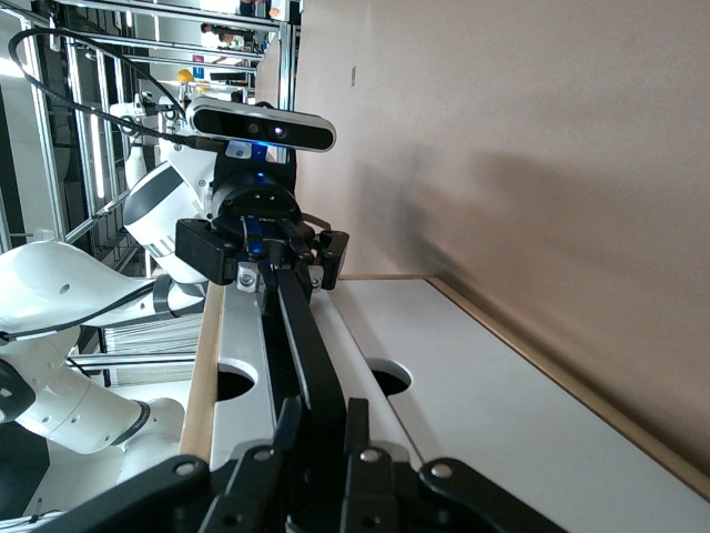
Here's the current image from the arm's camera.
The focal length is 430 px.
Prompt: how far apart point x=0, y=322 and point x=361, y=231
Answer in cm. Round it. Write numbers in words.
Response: Forty-six centimetres.

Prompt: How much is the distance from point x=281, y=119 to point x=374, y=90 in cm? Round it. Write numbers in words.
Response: Thirty-two centimetres.

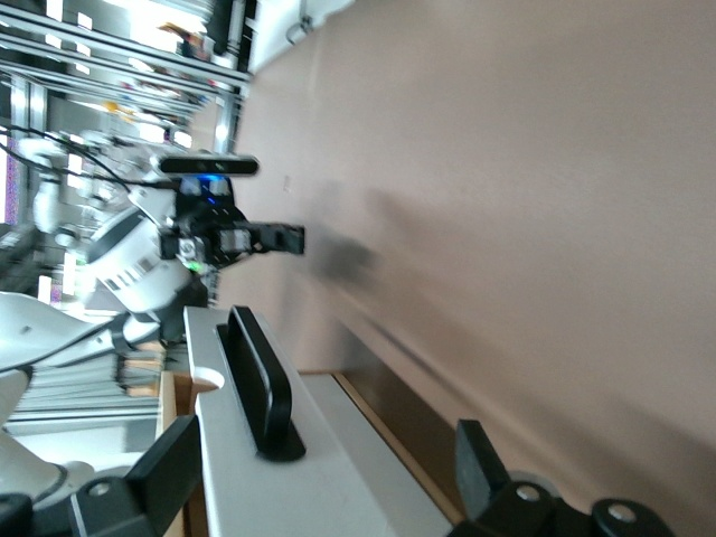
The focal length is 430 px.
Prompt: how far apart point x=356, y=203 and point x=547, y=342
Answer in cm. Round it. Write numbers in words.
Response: Thirty-three centimetres.

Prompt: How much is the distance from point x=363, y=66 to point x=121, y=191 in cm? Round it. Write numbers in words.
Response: Thirty-four centimetres.

